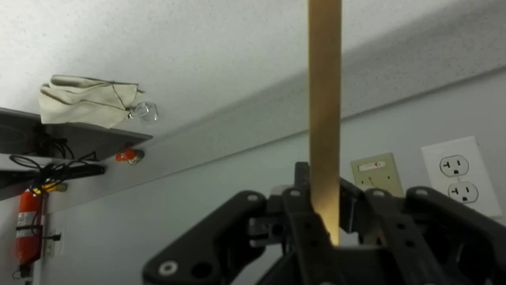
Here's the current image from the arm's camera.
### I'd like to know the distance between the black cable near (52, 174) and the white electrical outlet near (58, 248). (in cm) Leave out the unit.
36.0

